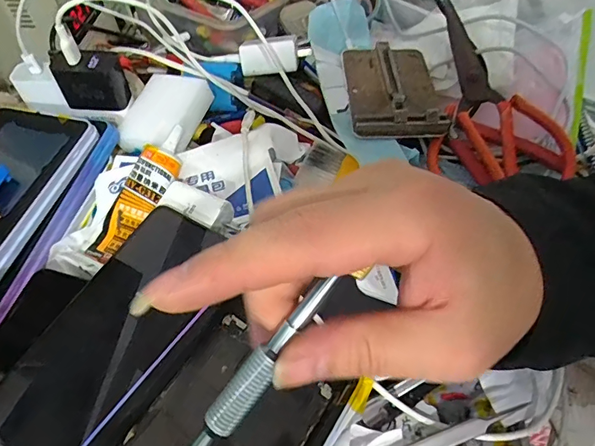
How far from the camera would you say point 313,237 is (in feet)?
0.414

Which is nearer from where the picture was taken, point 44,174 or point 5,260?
point 5,260

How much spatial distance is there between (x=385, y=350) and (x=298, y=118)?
28.1 centimetres

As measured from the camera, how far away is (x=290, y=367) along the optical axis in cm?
14.6

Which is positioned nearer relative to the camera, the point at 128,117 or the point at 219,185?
the point at 219,185

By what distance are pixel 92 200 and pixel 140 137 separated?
0.069 meters

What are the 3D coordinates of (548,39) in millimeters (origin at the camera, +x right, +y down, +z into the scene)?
(231, -168, 403)

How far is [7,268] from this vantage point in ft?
0.977

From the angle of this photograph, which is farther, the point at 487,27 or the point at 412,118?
the point at 487,27

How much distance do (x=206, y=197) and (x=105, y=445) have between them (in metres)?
0.161

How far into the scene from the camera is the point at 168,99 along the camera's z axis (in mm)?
384

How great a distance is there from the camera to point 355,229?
0.130m

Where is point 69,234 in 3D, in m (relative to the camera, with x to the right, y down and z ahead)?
(-0.170, 0.009, 0.328)

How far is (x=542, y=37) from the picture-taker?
40.2 centimetres

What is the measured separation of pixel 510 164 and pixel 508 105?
0.050 metres

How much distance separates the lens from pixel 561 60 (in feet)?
1.404

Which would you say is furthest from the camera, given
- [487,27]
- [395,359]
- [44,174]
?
[487,27]

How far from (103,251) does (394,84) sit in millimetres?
275

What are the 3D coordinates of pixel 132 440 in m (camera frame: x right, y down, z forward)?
(-0.082, 0.108, 0.217)

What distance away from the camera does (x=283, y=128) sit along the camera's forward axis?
39.2 centimetres

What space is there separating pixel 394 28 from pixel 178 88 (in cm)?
24.7

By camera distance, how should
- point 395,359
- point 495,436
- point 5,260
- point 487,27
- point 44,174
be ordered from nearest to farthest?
point 395,359 → point 495,436 → point 5,260 → point 44,174 → point 487,27

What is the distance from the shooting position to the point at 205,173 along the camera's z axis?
1.143 ft
